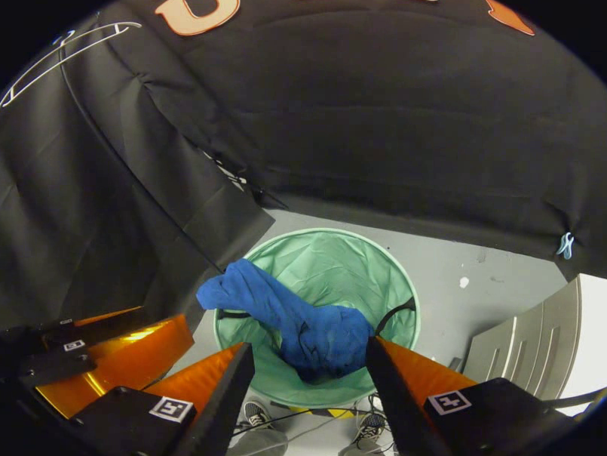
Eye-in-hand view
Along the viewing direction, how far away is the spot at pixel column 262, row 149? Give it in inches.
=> 35.3in.
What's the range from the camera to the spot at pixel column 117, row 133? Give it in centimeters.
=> 62.1cm.
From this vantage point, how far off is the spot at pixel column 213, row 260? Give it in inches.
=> 41.6in.
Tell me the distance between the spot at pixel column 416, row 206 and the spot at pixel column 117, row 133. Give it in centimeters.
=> 121.7cm.
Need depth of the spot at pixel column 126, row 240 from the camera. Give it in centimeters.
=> 73.6cm.
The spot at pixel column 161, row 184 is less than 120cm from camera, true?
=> Yep.
